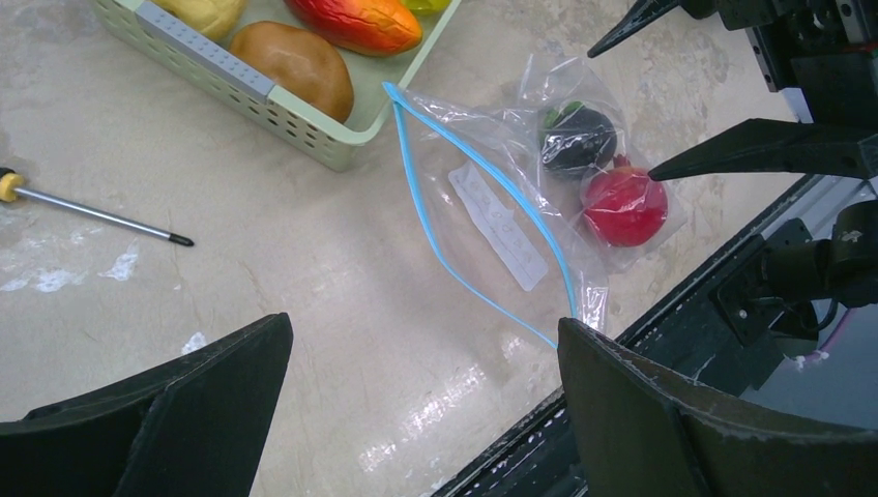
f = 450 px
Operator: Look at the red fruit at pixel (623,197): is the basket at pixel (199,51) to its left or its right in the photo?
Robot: left
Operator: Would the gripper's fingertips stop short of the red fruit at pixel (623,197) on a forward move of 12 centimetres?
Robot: yep
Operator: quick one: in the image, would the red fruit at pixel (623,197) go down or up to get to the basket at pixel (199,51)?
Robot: up
